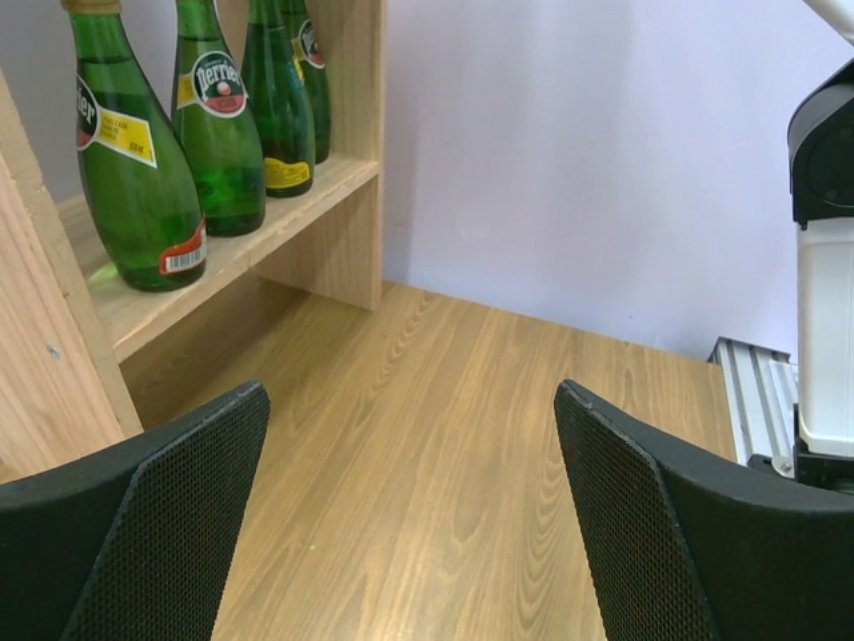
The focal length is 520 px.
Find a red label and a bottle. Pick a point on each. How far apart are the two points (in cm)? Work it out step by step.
Red label: pixel (188, 254), depth ≈ 36.5 cm
Bottle: pixel (135, 170), depth ≈ 31.7 cm
Offset in the image plane ≈ 4.6 cm
Depth offset = 36.5 − 31.7 = 4.8 cm
Distance = √(offset in the image plane² + depth offset²) = √(4.6² + 4.8²) = 6.6 cm
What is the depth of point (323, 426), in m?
0.563
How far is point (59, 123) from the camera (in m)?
0.509
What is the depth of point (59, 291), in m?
0.281
